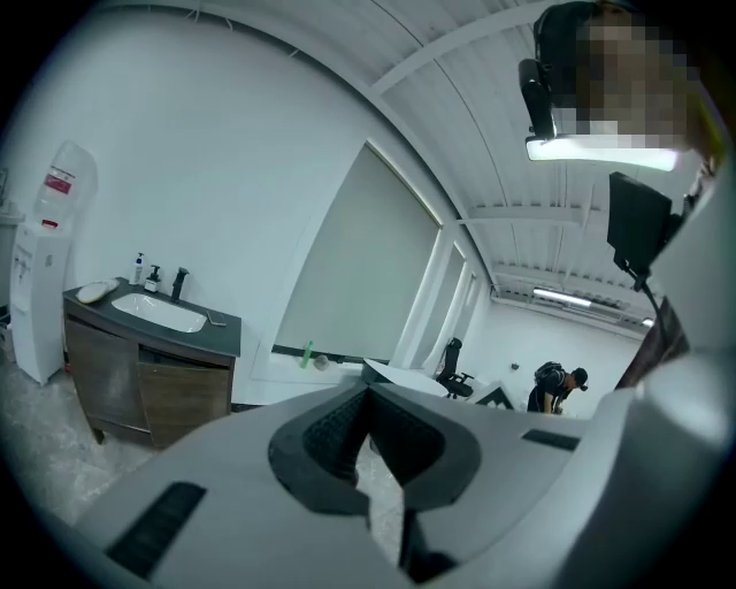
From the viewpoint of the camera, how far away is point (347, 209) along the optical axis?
1.421 m

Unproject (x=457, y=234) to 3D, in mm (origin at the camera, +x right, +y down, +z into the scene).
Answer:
(1411, -998, 2430)

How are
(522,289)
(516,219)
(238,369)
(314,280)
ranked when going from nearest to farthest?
(238,369), (314,280), (516,219), (522,289)

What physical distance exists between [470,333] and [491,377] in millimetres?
1494

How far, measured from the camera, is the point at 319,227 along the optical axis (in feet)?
3.875

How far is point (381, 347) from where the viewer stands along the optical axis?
2.111 meters

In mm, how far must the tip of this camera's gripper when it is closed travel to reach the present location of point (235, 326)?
1026

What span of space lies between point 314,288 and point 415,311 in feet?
4.762

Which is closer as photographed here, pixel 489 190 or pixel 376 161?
pixel 376 161

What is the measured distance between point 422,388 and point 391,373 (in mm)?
374

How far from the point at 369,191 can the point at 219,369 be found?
5.715ft

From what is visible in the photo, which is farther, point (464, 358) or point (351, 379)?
point (464, 358)

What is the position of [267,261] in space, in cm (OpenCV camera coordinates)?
(-63.3, -23.5, 101.7)

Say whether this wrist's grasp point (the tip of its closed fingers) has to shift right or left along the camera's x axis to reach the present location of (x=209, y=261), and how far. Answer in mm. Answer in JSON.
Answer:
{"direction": "left", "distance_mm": 919}

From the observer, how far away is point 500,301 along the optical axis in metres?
3.930

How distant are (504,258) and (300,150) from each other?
3.729 m

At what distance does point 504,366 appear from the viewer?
11.692ft

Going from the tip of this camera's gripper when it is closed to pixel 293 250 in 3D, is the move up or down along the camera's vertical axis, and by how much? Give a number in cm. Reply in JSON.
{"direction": "up", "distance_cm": 38.1}

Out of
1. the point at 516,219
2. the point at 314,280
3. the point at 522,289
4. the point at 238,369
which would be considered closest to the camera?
the point at 238,369

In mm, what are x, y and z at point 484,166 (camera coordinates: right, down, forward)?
(1290, -1440, 1402)

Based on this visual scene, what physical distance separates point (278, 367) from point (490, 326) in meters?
4.975

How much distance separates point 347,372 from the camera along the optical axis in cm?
169.4

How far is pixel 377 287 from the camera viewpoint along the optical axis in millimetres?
1836

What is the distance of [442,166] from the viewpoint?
1675mm

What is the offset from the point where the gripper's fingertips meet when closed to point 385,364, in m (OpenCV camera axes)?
(0.258, 0.836, 2.144)

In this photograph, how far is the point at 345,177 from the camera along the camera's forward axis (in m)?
1.331
